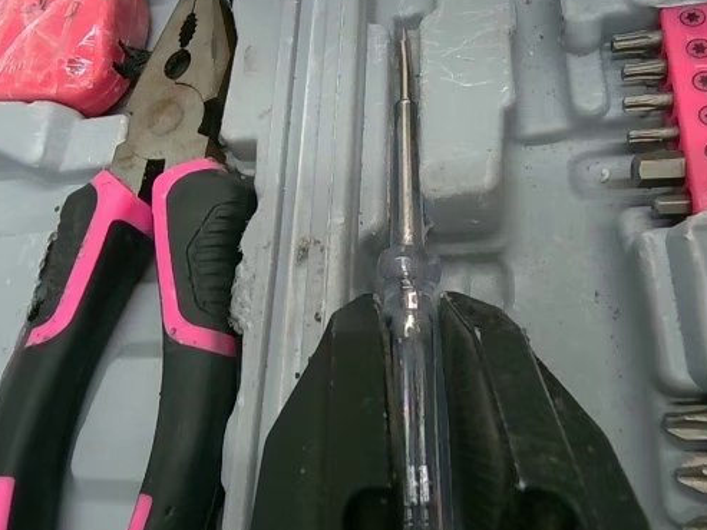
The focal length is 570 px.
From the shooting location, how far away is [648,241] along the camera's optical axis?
0.100m

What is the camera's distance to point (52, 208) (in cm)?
14.5

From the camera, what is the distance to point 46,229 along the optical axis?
0.142 metres

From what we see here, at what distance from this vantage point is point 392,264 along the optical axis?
4.14 inches

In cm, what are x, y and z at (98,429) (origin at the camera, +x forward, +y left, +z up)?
(11.7, 5.2, -3.4)

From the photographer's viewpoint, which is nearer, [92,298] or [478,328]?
[478,328]

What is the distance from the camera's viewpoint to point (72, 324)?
0.119 m

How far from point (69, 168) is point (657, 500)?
0.147 meters

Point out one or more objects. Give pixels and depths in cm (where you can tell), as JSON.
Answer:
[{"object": "clear-handled screwdriver", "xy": [400, 168]}, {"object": "pliers", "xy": [175, 282], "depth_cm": 11.2}, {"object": "pink tape measure", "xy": [22, 16], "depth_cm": 16.0}]

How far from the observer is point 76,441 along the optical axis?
118mm

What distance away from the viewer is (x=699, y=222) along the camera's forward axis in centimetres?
9.6

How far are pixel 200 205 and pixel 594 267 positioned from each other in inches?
3.13

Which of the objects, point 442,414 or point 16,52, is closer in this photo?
point 442,414

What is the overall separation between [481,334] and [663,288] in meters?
0.039

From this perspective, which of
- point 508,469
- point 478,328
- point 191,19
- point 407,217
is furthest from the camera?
point 191,19

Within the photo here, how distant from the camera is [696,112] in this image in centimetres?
10.4

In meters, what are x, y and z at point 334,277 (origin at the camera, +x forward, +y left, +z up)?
(0.106, 0.003, -0.002)

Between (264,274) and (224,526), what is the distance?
4.6cm
